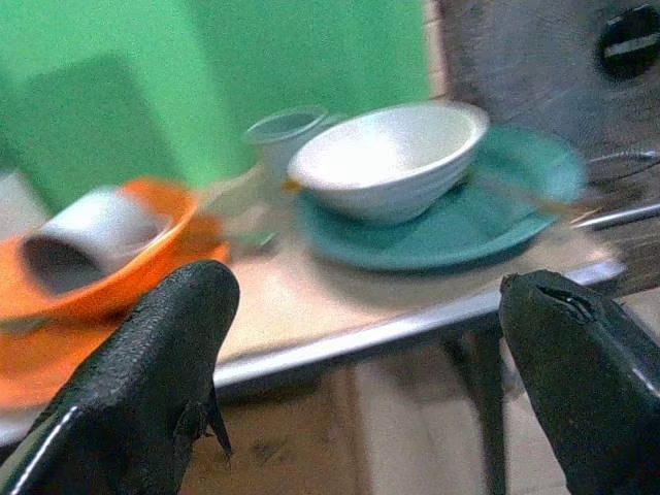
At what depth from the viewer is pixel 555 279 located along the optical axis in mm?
86

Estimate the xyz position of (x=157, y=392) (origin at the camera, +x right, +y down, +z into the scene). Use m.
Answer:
(-0.027, 0.022, 0.064)

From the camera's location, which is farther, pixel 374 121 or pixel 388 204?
pixel 374 121

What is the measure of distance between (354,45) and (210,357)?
0.463 metres

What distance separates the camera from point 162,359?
0.065m

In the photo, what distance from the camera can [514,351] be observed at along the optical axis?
0.093 meters

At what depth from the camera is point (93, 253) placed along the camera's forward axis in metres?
0.335

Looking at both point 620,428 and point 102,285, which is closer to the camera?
point 620,428

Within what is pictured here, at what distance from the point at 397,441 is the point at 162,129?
752 mm

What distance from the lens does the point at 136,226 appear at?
38.1 centimetres

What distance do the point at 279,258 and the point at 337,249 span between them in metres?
0.065

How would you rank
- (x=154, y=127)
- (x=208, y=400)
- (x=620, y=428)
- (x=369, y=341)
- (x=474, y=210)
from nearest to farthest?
(x=620, y=428), (x=208, y=400), (x=369, y=341), (x=474, y=210), (x=154, y=127)

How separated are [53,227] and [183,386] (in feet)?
1.080

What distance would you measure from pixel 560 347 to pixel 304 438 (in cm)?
48.7

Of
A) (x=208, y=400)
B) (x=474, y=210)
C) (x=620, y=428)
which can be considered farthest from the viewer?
(x=474, y=210)

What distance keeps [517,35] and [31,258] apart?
2.074 feet

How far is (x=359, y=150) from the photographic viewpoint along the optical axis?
0.387 metres

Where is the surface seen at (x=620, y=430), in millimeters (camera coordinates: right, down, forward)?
(43, 27, 63)

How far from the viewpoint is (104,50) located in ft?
1.485

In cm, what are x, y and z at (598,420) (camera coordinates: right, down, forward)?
(4.2, 2.7, 6.7)

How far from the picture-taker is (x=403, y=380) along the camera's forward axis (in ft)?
3.248

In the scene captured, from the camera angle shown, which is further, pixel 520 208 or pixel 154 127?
pixel 154 127

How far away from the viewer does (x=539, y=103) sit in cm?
63.2
